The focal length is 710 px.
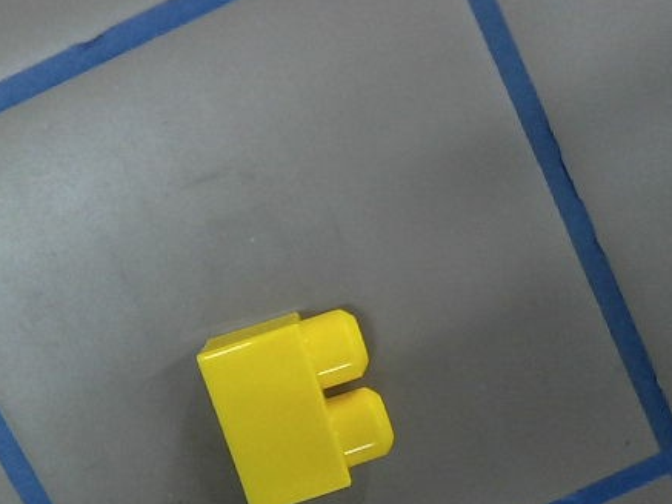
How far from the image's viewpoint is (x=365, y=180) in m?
0.27

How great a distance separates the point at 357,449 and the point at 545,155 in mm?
132

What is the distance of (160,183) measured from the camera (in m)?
0.27

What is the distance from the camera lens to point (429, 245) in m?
0.28

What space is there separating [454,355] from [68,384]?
0.15 meters

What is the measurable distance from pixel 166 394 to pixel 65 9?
0.15 meters

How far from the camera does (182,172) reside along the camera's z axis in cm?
27.2

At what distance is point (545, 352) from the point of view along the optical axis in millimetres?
280

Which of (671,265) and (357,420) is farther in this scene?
(671,265)

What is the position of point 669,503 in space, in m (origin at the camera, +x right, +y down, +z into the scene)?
(0.137, 0.104, 0.286)

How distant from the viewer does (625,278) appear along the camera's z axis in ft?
0.92

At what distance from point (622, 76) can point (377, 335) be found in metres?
0.14

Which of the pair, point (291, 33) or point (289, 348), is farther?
point (291, 33)

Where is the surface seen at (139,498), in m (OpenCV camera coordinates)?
(-0.079, 0.098, 0.280)

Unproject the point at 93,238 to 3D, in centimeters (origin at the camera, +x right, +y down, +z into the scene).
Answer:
(-9.2, -0.5, 27.2)

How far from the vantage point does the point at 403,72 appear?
0.892 ft

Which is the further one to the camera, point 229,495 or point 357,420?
point 229,495

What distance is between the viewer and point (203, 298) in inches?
10.83

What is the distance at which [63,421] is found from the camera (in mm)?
277

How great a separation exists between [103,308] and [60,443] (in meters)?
0.06

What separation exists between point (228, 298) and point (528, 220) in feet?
0.39
